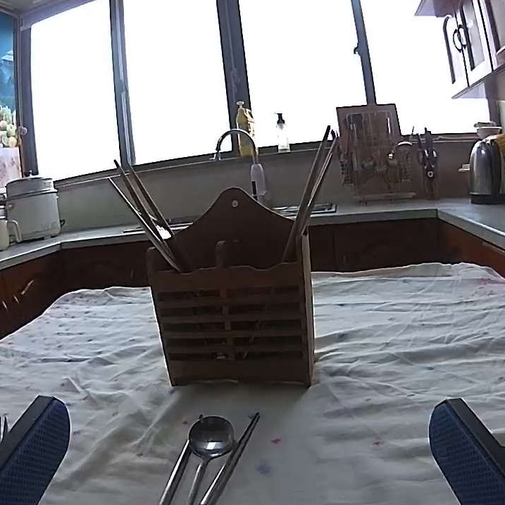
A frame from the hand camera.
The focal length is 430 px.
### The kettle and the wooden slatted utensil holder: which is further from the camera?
kettle

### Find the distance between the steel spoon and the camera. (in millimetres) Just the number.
283

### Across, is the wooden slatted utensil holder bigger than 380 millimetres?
No.

